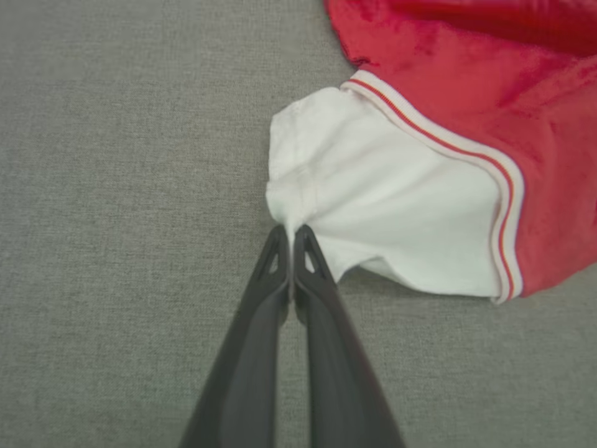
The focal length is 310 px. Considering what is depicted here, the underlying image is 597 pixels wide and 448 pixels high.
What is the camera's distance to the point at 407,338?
5.98 inches

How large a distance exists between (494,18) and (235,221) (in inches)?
8.82

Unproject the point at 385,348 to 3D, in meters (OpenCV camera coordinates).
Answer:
(0.042, 0.059, 0.150)

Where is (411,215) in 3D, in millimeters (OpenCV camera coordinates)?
(53, -4, 147)

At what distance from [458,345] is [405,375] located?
3.0 cm

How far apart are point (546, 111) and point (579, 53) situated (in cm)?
9.7

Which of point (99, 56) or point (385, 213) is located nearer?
point (385, 213)

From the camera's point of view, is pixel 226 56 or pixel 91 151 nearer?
pixel 91 151

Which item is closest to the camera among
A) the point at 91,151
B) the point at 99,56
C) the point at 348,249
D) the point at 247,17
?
the point at 348,249

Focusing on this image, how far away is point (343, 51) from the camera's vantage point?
202 millimetres

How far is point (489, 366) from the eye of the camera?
0.15 meters

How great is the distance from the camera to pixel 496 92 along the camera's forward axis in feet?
0.66

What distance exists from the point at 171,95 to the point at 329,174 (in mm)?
112

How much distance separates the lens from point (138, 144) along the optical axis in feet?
0.54

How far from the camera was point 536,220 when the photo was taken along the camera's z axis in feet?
0.54

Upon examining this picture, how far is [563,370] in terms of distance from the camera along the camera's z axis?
0.511ft

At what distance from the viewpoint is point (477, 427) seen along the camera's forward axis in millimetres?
146

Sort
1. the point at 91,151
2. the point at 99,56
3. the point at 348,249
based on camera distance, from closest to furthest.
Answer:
1. the point at 348,249
2. the point at 91,151
3. the point at 99,56

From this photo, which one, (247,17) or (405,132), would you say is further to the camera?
(247,17)

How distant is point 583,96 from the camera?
0.17m

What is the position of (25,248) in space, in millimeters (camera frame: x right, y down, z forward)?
(-139, 13, 143)

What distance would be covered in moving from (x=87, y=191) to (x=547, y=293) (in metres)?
0.25

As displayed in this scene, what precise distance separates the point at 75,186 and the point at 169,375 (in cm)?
11.1
